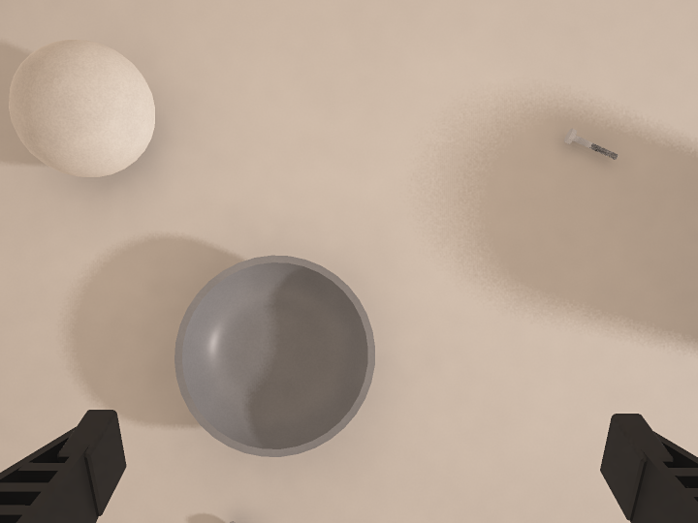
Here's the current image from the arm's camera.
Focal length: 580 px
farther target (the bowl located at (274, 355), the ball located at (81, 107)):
bowl
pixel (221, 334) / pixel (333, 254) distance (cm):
6
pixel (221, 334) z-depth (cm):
25
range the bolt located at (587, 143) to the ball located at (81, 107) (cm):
22
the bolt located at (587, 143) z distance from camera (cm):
28
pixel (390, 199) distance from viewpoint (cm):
27
